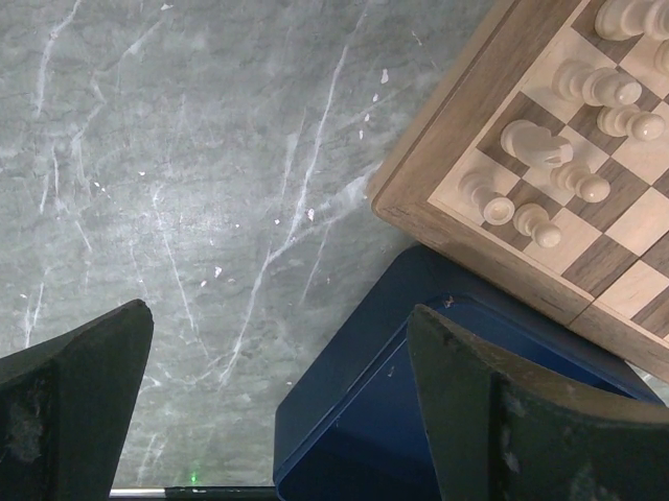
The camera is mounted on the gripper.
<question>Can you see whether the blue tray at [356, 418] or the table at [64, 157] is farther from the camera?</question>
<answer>The blue tray is deeper.</answer>
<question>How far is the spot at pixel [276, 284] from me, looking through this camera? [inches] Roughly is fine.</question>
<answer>Its depth is about 11 in.</answer>
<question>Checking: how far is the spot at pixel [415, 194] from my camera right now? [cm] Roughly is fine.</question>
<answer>I'd say 23 cm.</answer>
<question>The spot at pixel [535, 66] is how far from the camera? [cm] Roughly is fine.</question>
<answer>Looks like 21 cm.</answer>
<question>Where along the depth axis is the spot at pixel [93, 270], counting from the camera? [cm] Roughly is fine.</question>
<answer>The camera is 26 cm from the spot at pixel [93, 270].</answer>
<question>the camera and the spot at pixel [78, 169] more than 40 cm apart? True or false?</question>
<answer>False.</answer>
